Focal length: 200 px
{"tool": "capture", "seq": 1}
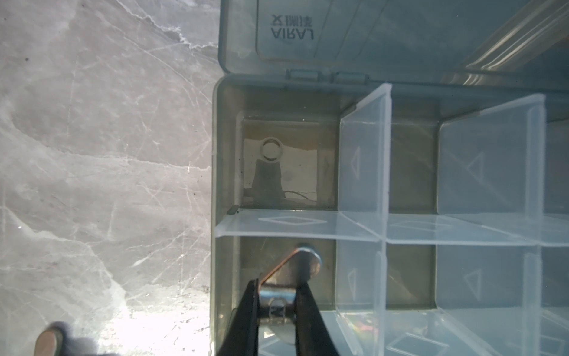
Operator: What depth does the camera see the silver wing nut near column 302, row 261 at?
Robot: Somewhere near 0.084 meters.
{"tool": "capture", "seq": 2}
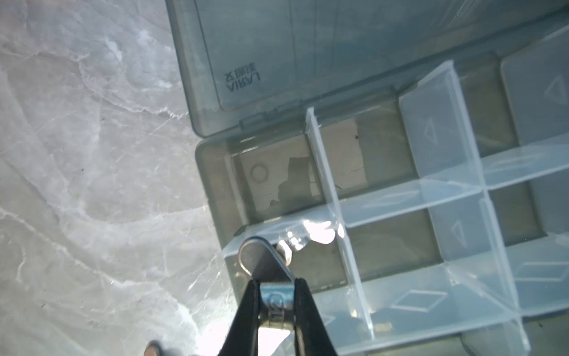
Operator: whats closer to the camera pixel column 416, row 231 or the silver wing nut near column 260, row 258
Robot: The silver wing nut near column 260, row 258 is in front.
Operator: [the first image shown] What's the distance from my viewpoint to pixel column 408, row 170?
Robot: About 0.150 meters from the camera.
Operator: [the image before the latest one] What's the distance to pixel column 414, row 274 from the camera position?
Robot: Roughly 0.153 meters from the viewpoint.
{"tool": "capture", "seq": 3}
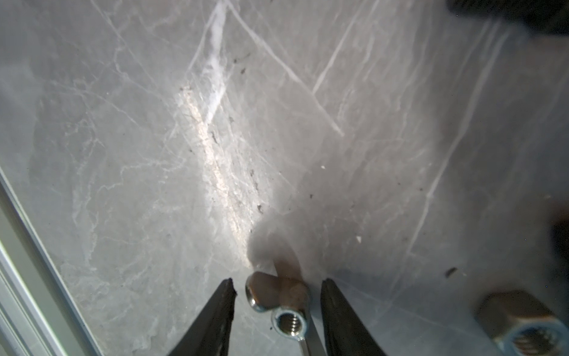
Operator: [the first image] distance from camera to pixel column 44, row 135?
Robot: Pixel column 44, row 135 sits about 0.128 meters away.
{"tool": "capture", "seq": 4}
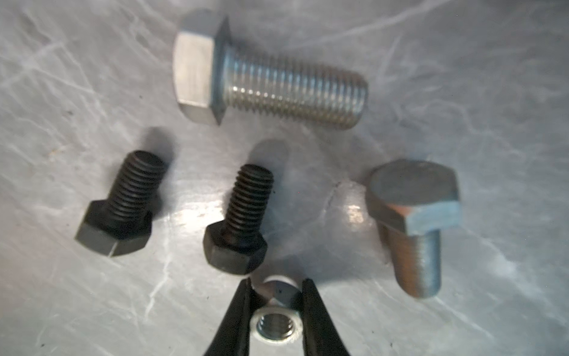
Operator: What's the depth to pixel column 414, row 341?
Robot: It's 0.113 meters away.
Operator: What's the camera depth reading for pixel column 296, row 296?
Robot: Its depth is about 0.082 meters.
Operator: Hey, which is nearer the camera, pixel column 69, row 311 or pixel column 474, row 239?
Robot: Pretty sure it's pixel column 474, row 239.
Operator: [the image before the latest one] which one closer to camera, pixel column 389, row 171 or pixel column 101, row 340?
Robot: Pixel column 389, row 171 is nearer.
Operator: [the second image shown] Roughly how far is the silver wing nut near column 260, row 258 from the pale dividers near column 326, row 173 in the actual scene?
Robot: roughly 0.054 meters
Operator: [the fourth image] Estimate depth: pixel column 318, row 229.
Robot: Its depth is about 0.089 meters.
